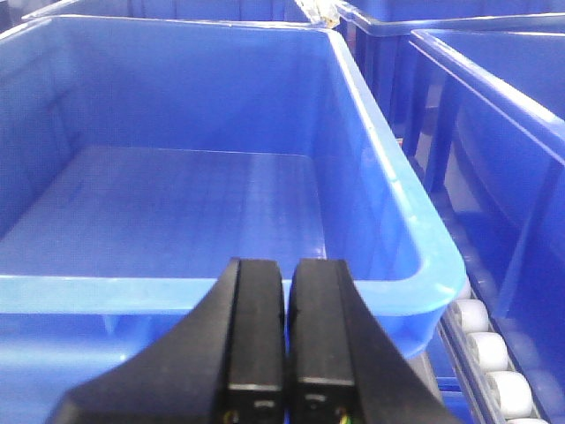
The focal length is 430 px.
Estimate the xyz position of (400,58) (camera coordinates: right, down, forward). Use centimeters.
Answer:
(16.0, -16.6, 54.7)

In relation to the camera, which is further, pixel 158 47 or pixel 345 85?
pixel 158 47

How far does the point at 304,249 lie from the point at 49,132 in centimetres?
29.2

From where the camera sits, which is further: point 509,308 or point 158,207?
point 158,207

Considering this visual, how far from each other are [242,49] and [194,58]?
0.181 ft

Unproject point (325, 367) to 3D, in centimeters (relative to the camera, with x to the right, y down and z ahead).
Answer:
(0.9, 3.1, 7.6)

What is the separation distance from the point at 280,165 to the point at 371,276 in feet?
0.979

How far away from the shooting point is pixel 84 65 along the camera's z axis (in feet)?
1.618

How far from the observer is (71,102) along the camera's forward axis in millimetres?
493

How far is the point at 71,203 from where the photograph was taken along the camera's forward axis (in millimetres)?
450

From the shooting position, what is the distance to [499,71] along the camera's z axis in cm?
55.3

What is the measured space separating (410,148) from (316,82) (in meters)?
0.138

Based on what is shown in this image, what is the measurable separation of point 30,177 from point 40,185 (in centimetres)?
1.7

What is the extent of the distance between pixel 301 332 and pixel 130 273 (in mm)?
315

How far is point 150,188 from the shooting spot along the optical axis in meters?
0.480

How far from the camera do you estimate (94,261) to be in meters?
0.382

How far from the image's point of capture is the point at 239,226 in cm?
43.5

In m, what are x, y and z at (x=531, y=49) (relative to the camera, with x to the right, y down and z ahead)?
(0.314, -0.172, 0.531)

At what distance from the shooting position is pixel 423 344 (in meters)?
0.168

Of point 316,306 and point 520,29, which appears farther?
point 520,29

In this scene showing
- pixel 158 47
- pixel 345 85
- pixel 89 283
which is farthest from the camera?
pixel 158 47

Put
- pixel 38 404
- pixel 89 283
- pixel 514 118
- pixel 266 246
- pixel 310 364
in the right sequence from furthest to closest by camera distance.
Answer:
pixel 266 246
pixel 514 118
pixel 38 404
pixel 89 283
pixel 310 364

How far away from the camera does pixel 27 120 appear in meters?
0.421
